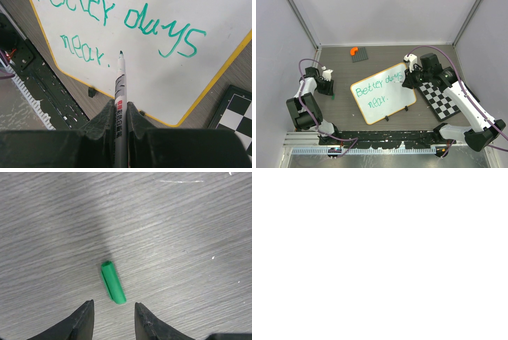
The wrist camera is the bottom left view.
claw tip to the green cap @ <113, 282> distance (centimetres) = 3.3
